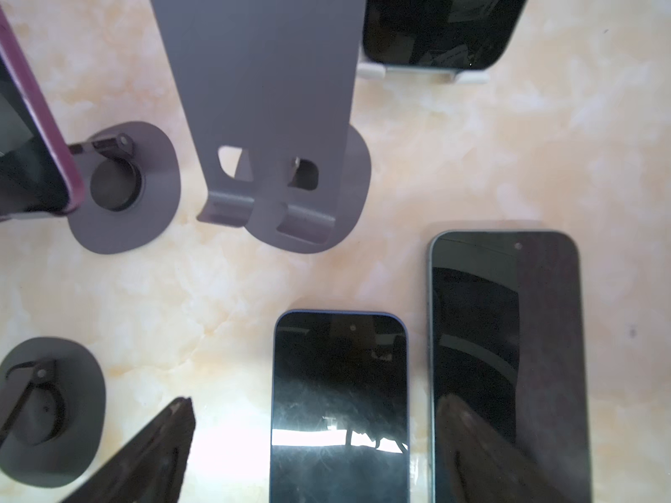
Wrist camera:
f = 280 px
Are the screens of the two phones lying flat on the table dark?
Yes, both of those screens are dark.
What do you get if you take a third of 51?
17
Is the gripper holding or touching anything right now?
No, nothing
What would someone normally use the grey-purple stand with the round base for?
It is normally used to prop up a phone or similar device so its screen is easy to see.
What is the distance between the camera and the larger flat phone at pixel (505, 348)? No need to be exact.
~147 millimetres.
How distant is the blue phone at pixel (339, 405) from the empty purple stand at pixel (270, 110)? No need to be exact.
~134 millimetres.
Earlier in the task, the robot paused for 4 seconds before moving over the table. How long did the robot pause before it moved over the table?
It paused for 4 seconds.
Estimate the camera's range to the empty purple stand at pixel (270, 110). No need to be exact.
~90 millimetres.
What's the range from the camera to the point at (625, 366)? No need to be exact.
~153 millimetres.
